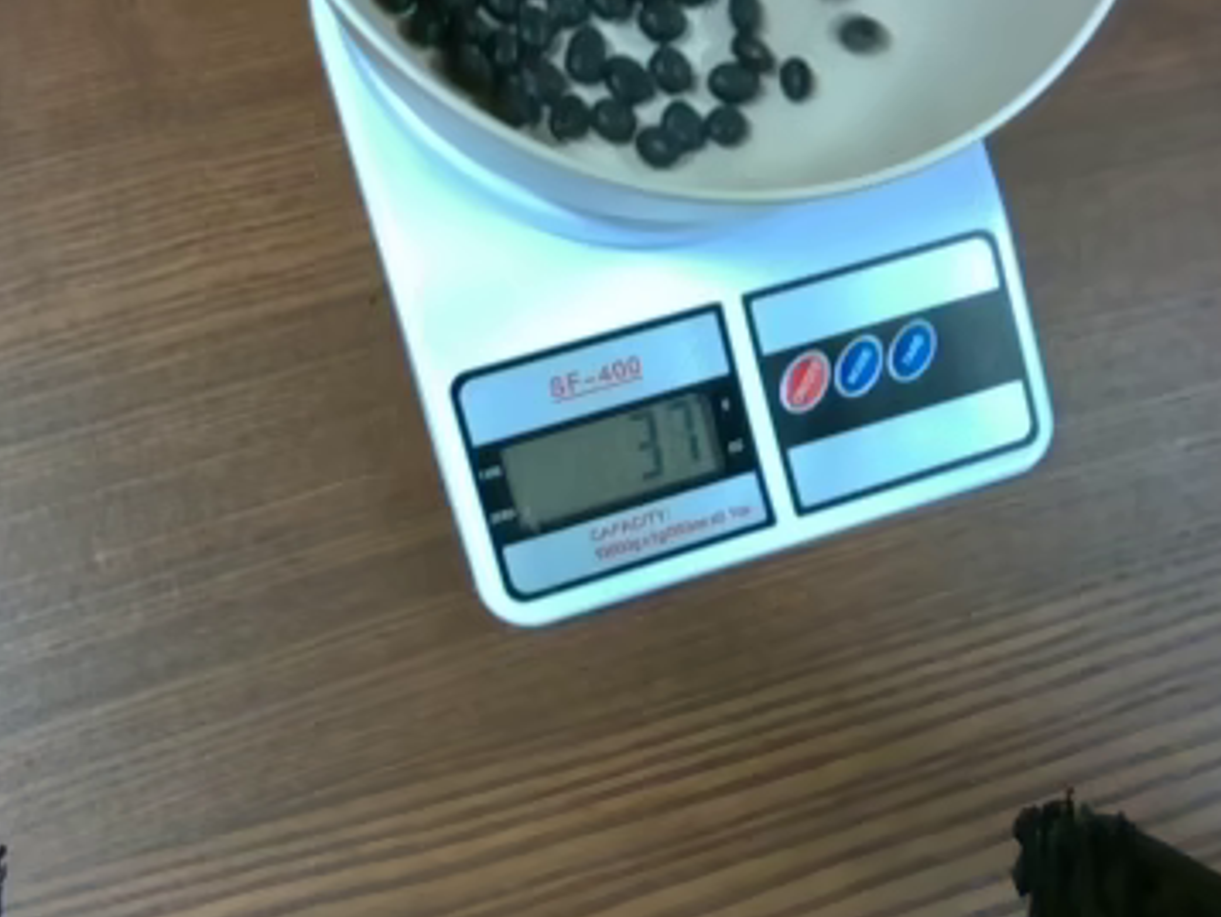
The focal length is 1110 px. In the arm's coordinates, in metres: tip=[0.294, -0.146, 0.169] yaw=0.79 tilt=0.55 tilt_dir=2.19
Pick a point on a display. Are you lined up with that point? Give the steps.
Display: at (627, 453)
Going straight down, the gripper lands at: (453, 666)
Gap right in the image ≈ 0.040 m
Gap up in the image ≈ 0.052 m
Image right, in the arm's axes = (cos(yaw), sin(yaw)) = (cos(0.79), sin(0.79)) = (0.704, 0.710)
Image up, in the arm's axes = (-sin(yaw), cos(yaw)) = (-0.710, 0.704)
Move = gap right × image right + gap up × image up = 0.040 × (0.704, 0.710) + 0.052 × (-0.710, 0.704) = (-0.009, 0.065) m
Goal = tip + move = (0.294, -0.146) + (-0.009, 0.065) = (0.285, -0.081) m
Distance to move = √((-0.009)² + 0.065²) = 0.066 m
Lined up (within 0.02 m)? 0.066 ≥ 0.02, so no
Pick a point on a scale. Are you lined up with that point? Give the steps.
Scale: at (719, 391)
Going straight down, the gripper lands at: (453, 666)
Gap right in the image ≈ 0.062 m
Gap up in the image ≈ 0.067 m
Image right, in the arm's axes = (cos(yaw), sin(yaw)) = (cos(0.79), sin(0.79)) = (0.704, 0.710)
Image up, in the arm's axes = (-sin(yaw), cos(yaw)) = (-0.710, 0.704)
Move = gap right × image right + gap up × image up = 0.062 × (0.704, 0.710) + 0.067 × (-0.710, 0.704) = (-0.004, 0.091) m
Goal = tip + move = (0.294, -0.146) + (-0.004, 0.091) = (0.290, -0.055) m
Distance to move = √((-0.004)² + 0.091²) = 0.091 m
Lined up (within 0.02 m)? 0.091 ≥ 0.02, so no
